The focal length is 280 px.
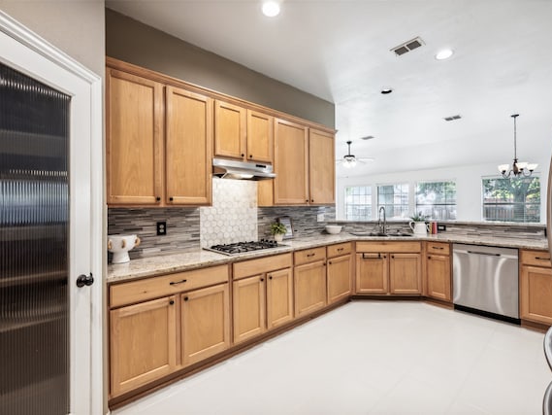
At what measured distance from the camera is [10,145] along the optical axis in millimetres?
1262

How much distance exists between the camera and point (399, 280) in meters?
3.85

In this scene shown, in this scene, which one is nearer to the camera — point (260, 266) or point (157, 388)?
point (157, 388)

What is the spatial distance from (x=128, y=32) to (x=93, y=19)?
640 millimetres

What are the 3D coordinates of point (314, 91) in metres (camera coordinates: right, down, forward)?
(0.53, -1.56, 3.82)

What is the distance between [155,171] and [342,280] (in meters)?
2.64

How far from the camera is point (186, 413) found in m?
1.84

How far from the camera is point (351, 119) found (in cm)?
506

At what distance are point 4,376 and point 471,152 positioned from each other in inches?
332

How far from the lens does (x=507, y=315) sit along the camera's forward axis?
316cm

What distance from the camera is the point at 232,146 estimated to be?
2.79 m

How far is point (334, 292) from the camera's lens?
140 inches

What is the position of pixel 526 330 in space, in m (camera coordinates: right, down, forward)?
(2.65, 1.30, 2.97)

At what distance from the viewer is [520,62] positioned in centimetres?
303

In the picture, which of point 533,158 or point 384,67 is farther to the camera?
point 533,158

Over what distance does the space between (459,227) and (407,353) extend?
2396mm

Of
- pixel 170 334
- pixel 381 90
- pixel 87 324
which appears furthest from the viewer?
pixel 381 90

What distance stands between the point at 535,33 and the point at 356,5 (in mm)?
1739

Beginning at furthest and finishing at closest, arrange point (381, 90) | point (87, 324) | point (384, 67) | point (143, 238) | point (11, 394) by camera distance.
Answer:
point (381, 90) > point (384, 67) > point (143, 238) > point (87, 324) > point (11, 394)

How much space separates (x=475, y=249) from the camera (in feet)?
11.1

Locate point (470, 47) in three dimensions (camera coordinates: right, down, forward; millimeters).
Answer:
(1877, -1547, 2719)

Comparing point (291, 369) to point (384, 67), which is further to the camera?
point (384, 67)

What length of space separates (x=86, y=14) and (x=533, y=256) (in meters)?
4.40
